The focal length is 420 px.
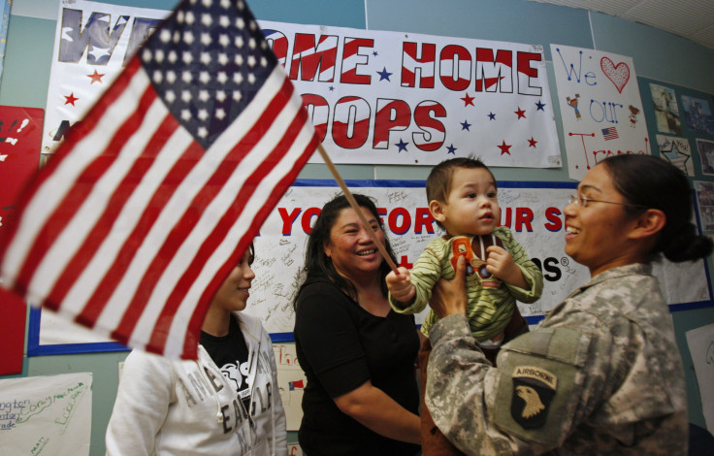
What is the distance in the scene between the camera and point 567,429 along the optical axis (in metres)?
0.85

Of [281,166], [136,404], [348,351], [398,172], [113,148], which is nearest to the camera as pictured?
[113,148]

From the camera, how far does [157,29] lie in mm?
813

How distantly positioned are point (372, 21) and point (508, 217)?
1.50m

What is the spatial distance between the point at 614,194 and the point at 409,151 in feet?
5.24

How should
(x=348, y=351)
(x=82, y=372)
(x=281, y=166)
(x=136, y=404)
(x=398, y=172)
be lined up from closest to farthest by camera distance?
(x=281, y=166) < (x=136, y=404) < (x=348, y=351) < (x=82, y=372) < (x=398, y=172)

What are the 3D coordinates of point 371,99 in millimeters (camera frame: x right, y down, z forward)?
(85, -775, 2555)

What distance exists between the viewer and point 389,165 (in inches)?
99.8

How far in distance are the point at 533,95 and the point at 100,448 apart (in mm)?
3181

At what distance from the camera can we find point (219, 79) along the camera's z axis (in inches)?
35.6

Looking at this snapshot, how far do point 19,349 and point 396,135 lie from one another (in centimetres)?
222

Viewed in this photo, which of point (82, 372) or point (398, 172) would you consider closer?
point (82, 372)

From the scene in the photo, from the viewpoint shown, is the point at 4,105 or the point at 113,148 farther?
the point at 4,105

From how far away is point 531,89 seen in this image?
111 inches

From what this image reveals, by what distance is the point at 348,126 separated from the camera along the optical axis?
2.50m

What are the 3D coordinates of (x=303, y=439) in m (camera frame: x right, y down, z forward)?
(-0.21, 0.83, 1.66)

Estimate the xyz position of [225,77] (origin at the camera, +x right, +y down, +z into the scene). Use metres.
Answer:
(-0.28, -0.32, 0.91)

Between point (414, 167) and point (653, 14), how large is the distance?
90.6 inches

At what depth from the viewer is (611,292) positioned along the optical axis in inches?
37.1

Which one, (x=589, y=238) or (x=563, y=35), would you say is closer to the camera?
(x=589, y=238)

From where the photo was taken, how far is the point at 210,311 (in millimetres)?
1457

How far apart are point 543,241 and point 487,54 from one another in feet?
4.16

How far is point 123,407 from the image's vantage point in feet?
3.99
